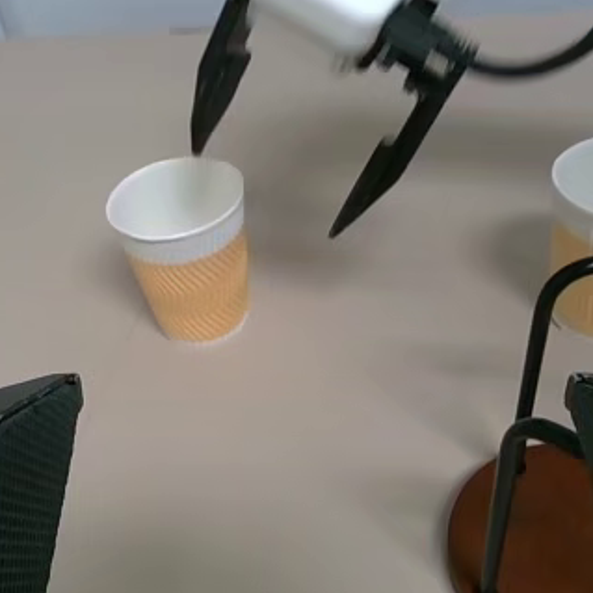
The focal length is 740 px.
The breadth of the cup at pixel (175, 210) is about 6.5 centimeters.
